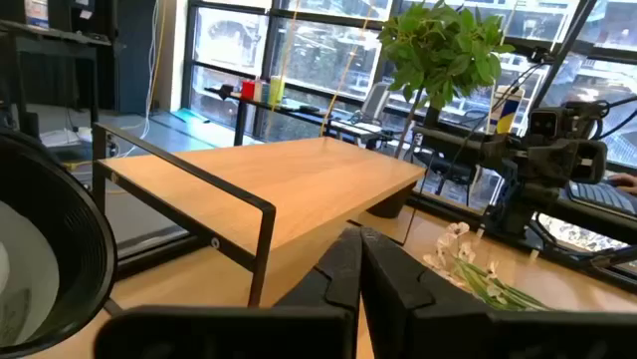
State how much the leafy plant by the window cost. The photo can't show what the plant cost.
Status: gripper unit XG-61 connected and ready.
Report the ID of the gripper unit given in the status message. XG-61
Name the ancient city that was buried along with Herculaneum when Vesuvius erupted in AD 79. Pompeii
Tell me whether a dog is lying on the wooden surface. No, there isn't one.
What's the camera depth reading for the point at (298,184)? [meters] Roughly 0.35 metres from the viewpoint.
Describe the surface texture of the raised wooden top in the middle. Smooth, light wood finish
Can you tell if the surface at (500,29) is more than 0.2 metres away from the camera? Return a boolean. true
